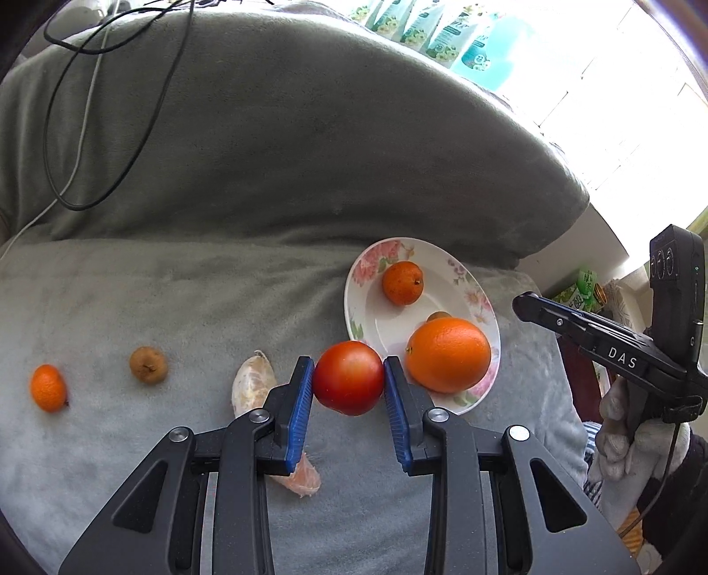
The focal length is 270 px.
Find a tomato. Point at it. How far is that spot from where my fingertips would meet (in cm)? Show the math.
Where the fingertips would meet: at (348, 364), depth ≈ 13.1 cm
Tomato: at (348, 377), depth ≈ 10.3 cm
Ahead = object depth - fingertip depth = 10.3 - 13.1 = -2.8 cm
Right of the fingertips ≈ 0.0 cm
Down from the fingertips ≈ -0.2 cm
Total distance = √(ahead² + right² + down²) = √((-2.8)² + 0.0² + (-0.2)²) = 2.8 cm
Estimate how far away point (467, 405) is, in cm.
21.1
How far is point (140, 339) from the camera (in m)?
0.162
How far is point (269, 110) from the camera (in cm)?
15.9
